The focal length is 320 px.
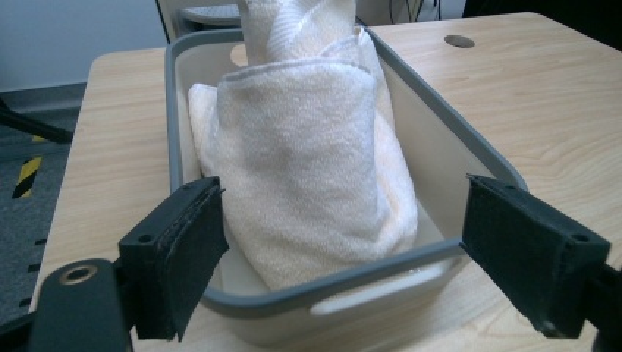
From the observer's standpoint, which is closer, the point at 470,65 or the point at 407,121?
the point at 407,121

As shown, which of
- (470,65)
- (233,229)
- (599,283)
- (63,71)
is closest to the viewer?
(599,283)

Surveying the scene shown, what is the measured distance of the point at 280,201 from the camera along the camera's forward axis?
189mm

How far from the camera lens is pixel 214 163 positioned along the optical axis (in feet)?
0.710

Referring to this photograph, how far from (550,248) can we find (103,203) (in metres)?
0.303

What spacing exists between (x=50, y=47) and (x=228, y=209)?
1474mm

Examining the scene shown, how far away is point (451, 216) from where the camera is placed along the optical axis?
0.244 m

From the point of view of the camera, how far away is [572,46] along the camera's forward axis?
20.75 inches

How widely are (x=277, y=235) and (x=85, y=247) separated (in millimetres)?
161

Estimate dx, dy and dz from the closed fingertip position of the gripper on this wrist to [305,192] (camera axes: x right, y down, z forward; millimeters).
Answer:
(-13, 2, 65)

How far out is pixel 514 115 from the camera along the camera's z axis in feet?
1.262

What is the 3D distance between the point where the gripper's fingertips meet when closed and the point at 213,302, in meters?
0.068

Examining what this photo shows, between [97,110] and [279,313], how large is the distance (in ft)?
1.116

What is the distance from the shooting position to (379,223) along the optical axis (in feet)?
0.608

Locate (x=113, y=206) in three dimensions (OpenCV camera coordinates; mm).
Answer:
(-167, 25, 267)

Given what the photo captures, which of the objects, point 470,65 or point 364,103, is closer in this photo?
point 364,103

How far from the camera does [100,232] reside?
0.818 feet

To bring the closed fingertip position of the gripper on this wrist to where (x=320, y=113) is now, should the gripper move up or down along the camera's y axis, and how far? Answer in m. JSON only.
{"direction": "up", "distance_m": 0.041}

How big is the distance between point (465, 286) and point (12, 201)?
1295 millimetres

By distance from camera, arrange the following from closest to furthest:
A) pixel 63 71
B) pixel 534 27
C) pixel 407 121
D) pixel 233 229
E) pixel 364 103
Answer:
pixel 364 103 < pixel 233 229 < pixel 407 121 < pixel 534 27 < pixel 63 71

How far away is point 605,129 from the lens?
37.3cm

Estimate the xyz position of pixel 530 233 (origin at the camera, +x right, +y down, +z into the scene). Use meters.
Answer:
(0.050, 0.013, 0.073)

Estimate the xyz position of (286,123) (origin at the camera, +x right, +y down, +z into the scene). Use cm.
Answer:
(-1.3, -2.8, 17.2)

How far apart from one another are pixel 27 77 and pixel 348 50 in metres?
1.590

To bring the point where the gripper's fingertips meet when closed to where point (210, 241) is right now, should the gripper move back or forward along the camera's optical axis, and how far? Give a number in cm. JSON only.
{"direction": "back", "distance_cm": 2.8}

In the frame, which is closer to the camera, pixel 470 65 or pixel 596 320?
pixel 596 320

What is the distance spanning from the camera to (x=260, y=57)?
0.678 ft
